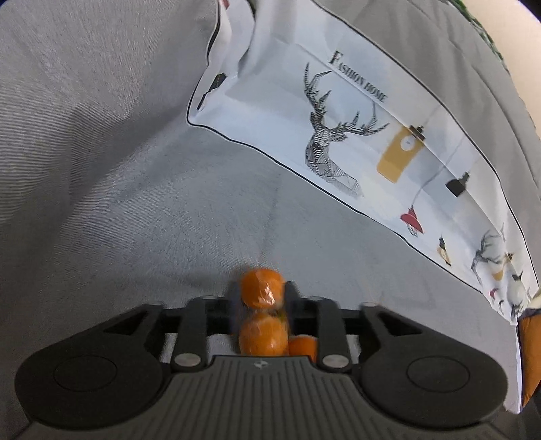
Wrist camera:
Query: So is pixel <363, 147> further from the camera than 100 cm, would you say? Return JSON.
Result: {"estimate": false}
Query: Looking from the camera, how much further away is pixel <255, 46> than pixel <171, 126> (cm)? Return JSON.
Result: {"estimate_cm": 5.4}
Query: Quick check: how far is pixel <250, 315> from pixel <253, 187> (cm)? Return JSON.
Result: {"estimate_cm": 15.4}
